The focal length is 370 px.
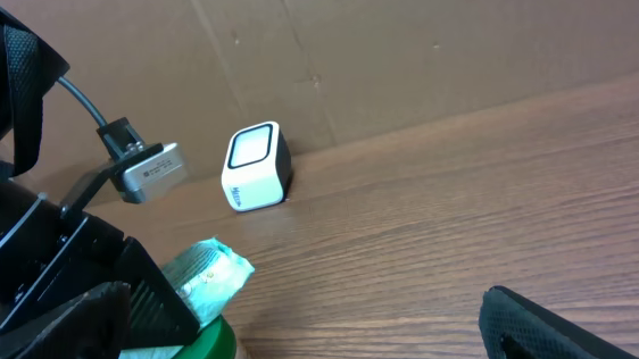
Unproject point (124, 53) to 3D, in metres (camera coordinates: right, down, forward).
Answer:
(-0.351, -0.226, 0.641)

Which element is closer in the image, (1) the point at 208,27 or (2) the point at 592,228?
(2) the point at 592,228

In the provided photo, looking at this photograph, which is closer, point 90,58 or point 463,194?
point 463,194

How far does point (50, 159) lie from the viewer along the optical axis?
817 millimetres

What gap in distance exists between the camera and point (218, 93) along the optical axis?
2.121 feet

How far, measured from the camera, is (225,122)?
2.213 ft

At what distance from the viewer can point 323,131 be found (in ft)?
2.119

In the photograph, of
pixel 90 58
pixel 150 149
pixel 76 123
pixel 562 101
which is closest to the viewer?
pixel 150 149

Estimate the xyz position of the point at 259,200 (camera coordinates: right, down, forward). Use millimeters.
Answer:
(-87, 30, 537)

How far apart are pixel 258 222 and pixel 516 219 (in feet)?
1.034

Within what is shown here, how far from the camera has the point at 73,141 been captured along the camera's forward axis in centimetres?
77.5

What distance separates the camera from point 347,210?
46.3cm

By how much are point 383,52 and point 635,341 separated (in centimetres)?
44.5

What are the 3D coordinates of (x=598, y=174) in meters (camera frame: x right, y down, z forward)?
(0.270, -0.005, 0.365)

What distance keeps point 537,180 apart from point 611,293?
0.494ft

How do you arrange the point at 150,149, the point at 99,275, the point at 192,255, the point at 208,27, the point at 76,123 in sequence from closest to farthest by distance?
the point at 99,275, the point at 150,149, the point at 192,255, the point at 208,27, the point at 76,123

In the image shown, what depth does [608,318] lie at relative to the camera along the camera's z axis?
0.817 feet

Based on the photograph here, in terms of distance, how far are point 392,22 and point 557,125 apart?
0.846 ft

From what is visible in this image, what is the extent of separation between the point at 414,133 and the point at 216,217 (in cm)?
33.7

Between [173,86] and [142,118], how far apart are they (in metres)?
0.108

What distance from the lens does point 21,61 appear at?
171 millimetres

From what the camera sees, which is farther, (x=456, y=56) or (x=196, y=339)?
(x=456, y=56)

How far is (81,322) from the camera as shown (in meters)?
0.076
